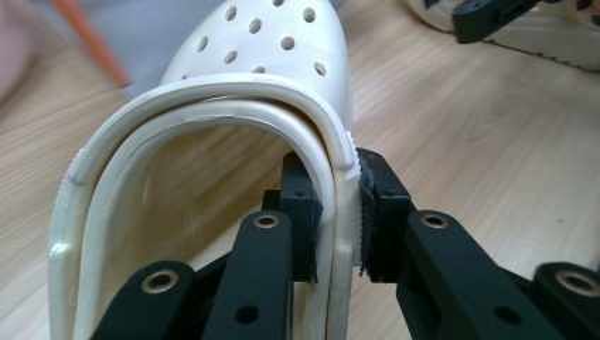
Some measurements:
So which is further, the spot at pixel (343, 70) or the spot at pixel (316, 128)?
spot at pixel (343, 70)
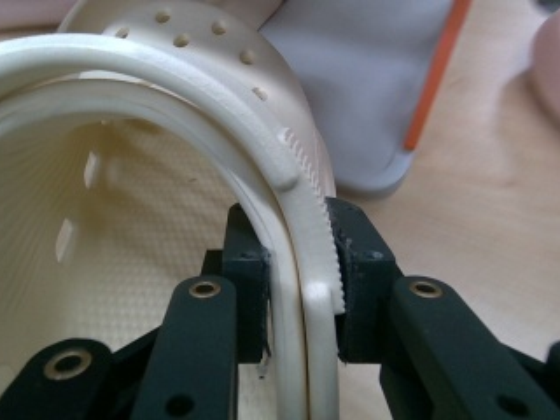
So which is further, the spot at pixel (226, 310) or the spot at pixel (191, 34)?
spot at pixel (191, 34)
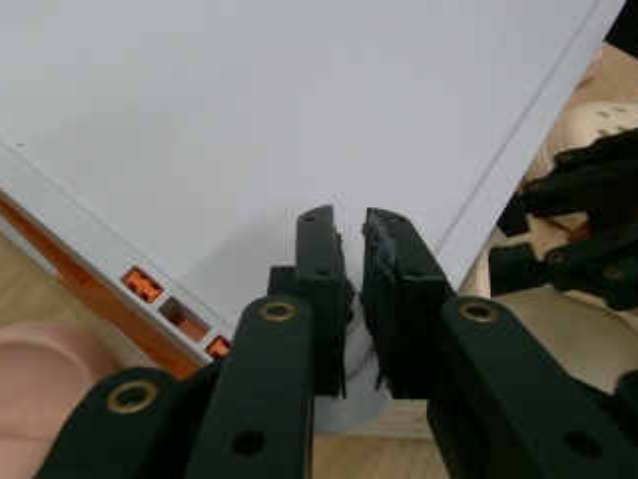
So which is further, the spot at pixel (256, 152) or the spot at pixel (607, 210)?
spot at pixel (607, 210)
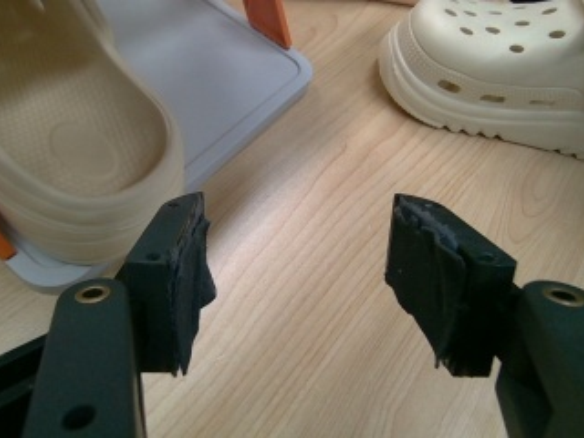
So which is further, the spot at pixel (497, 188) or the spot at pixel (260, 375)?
spot at pixel (497, 188)
